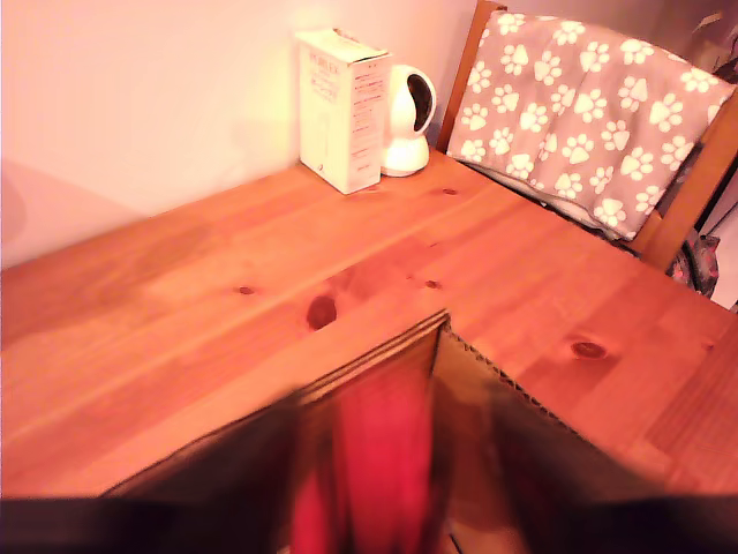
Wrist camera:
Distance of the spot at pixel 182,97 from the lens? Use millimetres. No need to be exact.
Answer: 496 millimeters
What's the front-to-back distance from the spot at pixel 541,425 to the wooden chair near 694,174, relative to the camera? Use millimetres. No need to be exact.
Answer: 434 millimeters
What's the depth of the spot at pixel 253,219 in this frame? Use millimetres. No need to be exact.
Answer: 550 millimeters
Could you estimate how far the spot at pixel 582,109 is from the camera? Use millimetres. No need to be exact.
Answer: 575 millimeters
